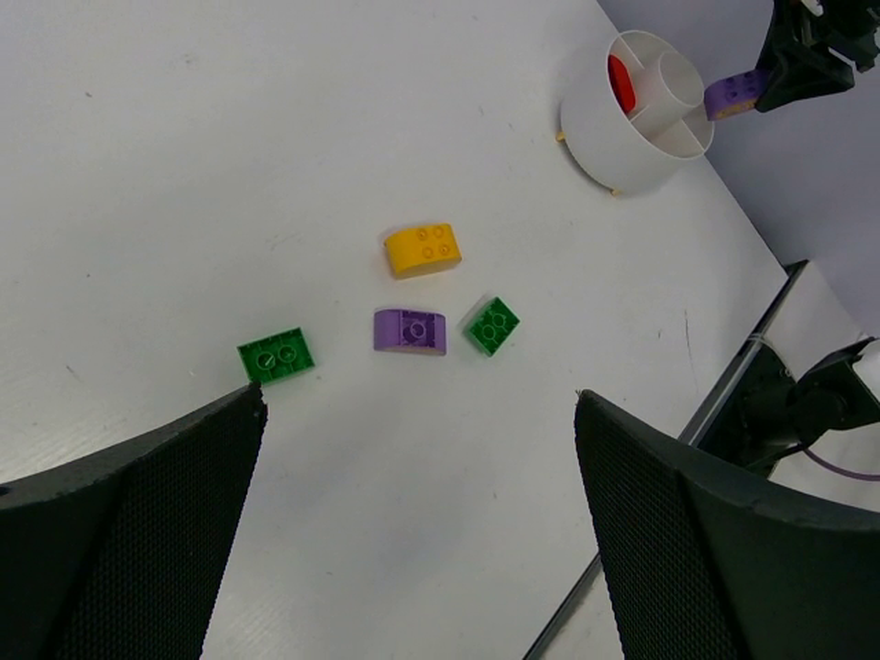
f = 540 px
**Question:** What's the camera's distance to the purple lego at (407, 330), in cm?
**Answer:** 43.9 centimetres

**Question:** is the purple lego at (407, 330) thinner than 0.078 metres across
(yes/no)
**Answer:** Yes

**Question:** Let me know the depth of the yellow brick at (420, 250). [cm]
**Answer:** 44.1 centimetres

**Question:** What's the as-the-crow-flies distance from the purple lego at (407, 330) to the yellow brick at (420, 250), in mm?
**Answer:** 66 millimetres

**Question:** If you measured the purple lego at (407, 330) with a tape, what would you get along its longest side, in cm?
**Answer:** 5.8 centimetres

